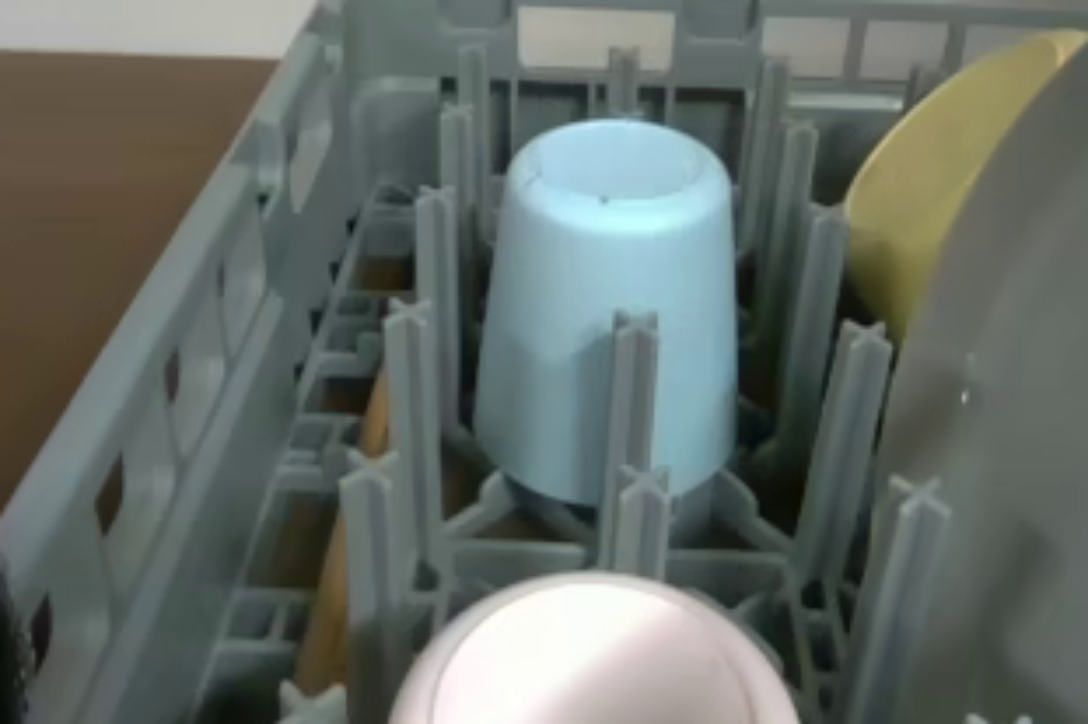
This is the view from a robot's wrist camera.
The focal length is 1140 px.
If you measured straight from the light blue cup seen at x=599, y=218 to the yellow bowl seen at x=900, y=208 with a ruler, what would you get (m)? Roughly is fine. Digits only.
0.12
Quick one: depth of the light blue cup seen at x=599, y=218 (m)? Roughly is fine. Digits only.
0.28
